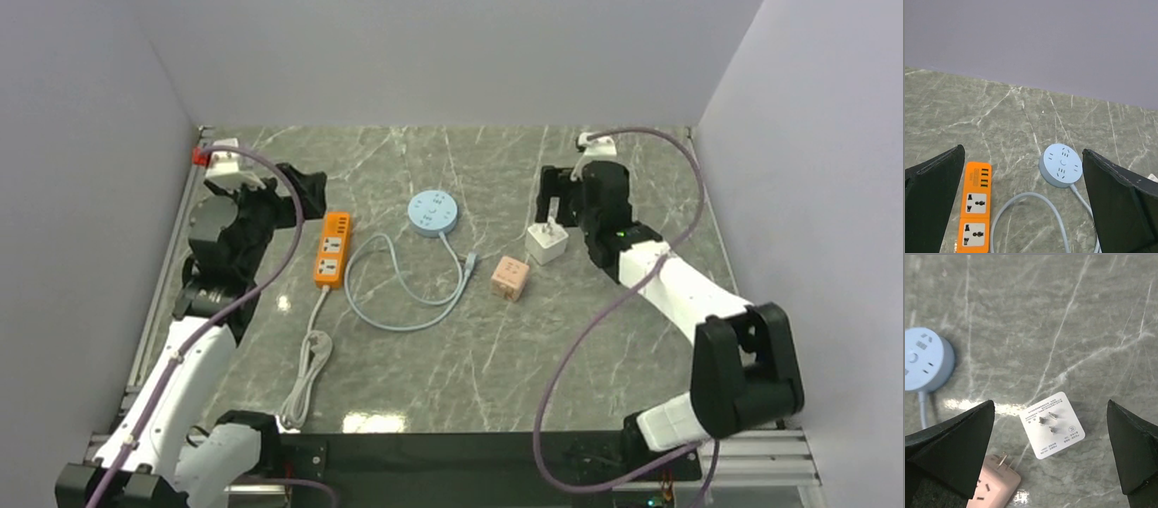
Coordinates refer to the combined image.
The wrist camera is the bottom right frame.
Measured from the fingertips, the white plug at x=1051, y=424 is 9.0 cm away.
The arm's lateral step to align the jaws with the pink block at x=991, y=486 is 6.6 cm left.
